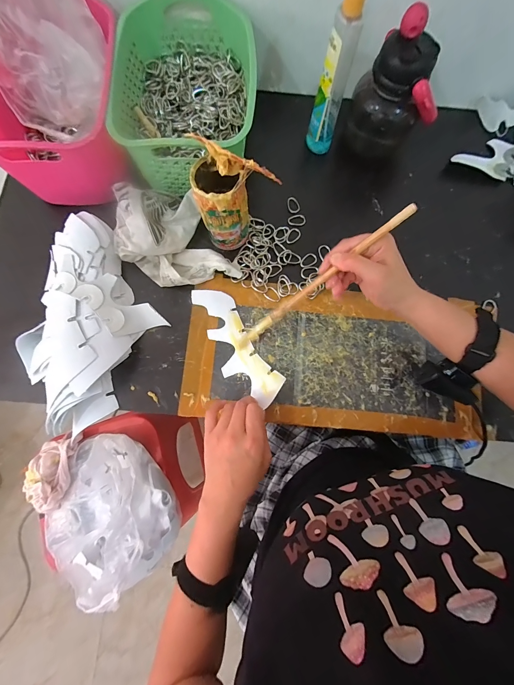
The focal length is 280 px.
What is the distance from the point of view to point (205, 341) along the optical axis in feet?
1.40

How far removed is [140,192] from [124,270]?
0.384 feet

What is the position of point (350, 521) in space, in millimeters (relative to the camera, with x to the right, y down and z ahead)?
(82, 158, 251)

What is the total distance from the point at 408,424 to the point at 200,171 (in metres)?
0.45

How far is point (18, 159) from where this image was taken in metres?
0.39

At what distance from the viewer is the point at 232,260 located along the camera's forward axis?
0.46m

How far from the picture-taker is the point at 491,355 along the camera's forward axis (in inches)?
12.69

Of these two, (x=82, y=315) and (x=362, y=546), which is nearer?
(x=362, y=546)

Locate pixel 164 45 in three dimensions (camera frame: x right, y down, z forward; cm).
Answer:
(-15.1, -48.5, 46.5)

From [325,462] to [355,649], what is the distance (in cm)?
28.5

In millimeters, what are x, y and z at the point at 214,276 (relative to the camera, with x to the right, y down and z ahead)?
(-67, -104, 450)

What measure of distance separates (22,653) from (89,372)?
1330 millimetres

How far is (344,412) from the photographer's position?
1.335ft

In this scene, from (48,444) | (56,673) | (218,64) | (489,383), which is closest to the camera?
(489,383)

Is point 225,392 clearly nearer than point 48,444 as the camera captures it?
Yes

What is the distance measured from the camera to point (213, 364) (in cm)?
42.0

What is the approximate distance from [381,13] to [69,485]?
3.397 ft

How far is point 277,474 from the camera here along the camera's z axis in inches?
19.34

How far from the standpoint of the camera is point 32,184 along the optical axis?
43.1 centimetres

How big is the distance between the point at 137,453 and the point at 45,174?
505 millimetres

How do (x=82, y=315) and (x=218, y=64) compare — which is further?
(x=218, y=64)

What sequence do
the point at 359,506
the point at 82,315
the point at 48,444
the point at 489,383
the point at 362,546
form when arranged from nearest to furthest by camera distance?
the point at 362,546, the point at 359,506, the point at 489,383, the point at 82,315, the point at 48,444

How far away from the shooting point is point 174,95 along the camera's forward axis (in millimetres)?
469
